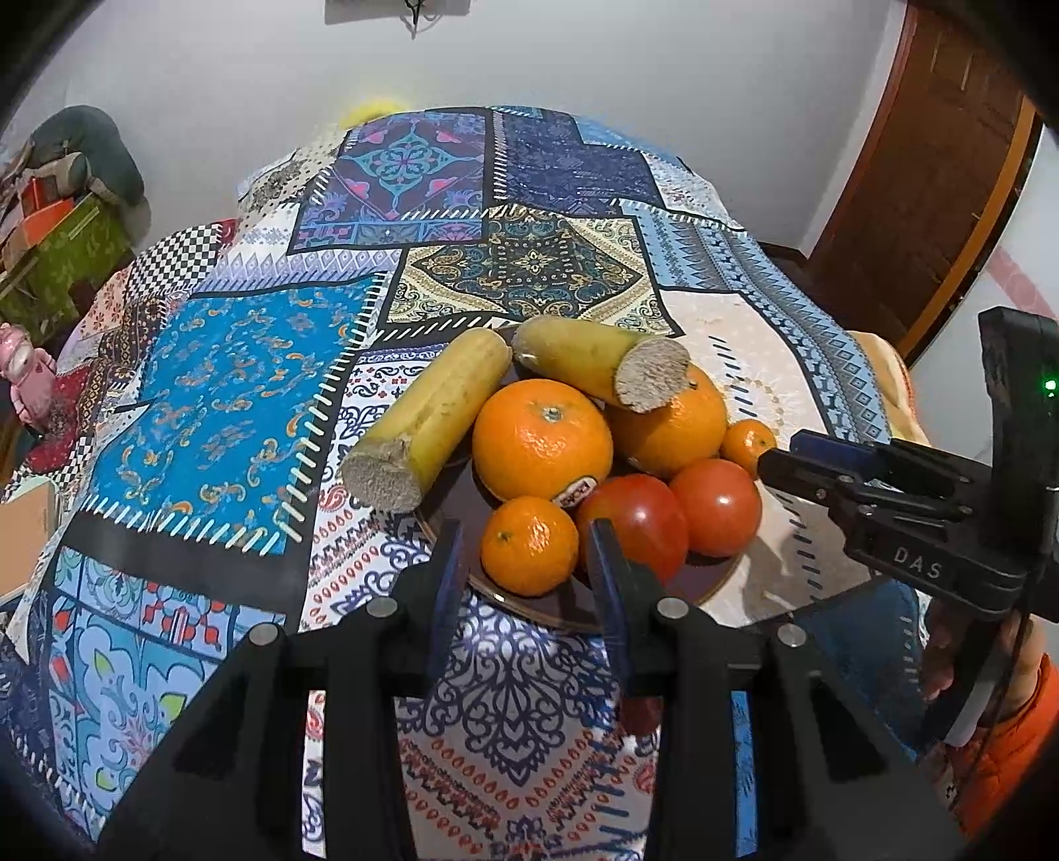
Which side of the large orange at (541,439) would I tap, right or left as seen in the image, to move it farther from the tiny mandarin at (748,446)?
right
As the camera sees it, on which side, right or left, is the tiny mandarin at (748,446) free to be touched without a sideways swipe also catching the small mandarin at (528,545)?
right
